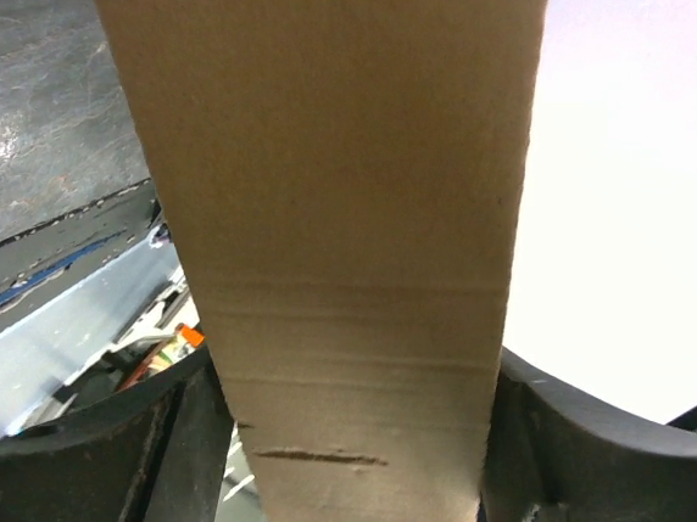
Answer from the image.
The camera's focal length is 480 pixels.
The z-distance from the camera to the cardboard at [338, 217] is 73 millimetres.
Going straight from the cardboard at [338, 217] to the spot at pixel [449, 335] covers 30 millimetres.
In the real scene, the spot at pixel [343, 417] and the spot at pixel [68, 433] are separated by 55 millimetres, point to point.
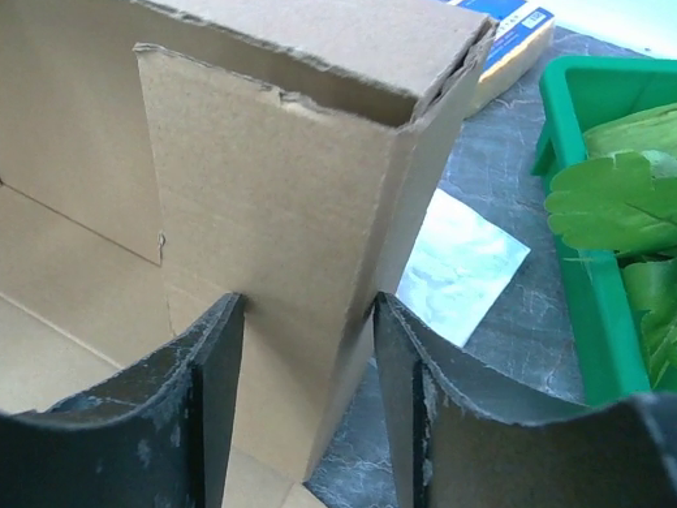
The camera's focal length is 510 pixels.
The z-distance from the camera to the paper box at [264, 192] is 118 millimetres.
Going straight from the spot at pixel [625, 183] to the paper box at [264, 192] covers 130 millimetres.
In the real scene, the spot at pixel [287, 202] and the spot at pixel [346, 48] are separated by 36 millimetres, point to point.
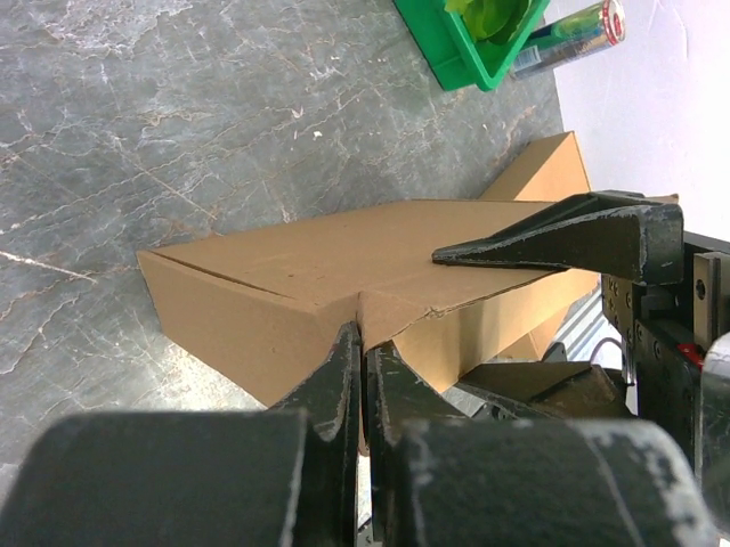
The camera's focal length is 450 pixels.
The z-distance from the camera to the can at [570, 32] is 538 millimetres.
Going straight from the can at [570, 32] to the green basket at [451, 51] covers 190 millimetres.
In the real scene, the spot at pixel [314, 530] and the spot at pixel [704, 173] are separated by 811 millimetres, point to point.
